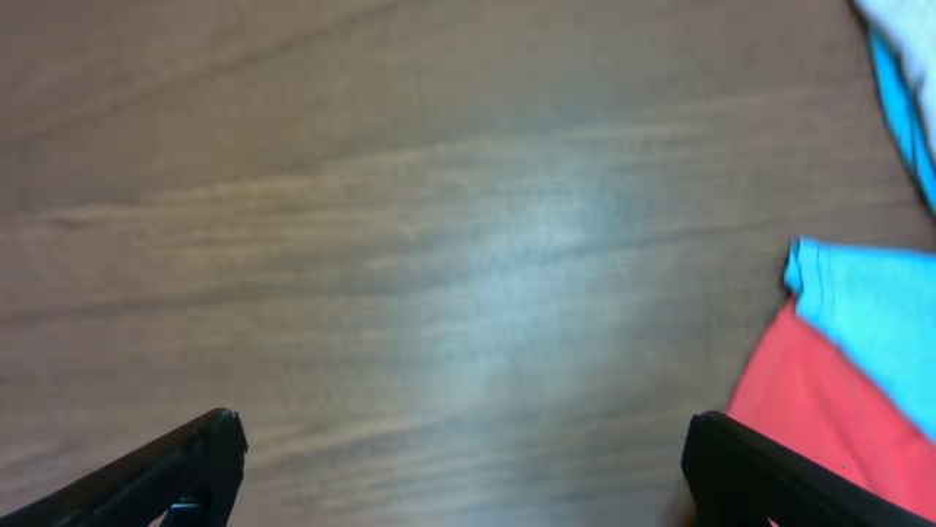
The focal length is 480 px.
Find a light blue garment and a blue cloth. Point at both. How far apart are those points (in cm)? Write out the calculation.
Light blue garment: at (863, 287), depth ≈ 23.2 cm
Blue cloth: at (898, 101), depth ≈ 24.7 cm
Gap in the image plane ≈ 10.1 cm
Depth gap = 24.7 − 23.2 = 1.5 cm
Distance = √(gap in the image plane² + depth gap²) = √(10.1² + 1.5²) = 10.2 cm
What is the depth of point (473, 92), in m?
0.30
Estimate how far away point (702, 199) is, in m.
0.26
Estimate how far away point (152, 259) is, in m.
0.33
